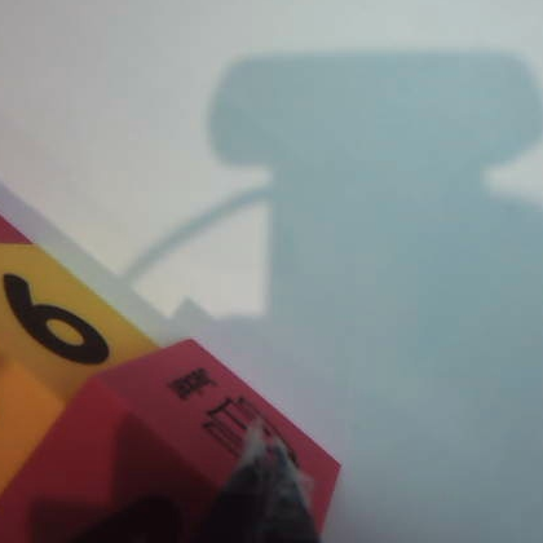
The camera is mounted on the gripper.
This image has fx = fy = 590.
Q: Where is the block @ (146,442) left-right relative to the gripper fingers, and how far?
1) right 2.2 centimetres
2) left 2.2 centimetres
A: 2
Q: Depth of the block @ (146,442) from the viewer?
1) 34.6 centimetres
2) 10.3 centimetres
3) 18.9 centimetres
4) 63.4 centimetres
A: 2
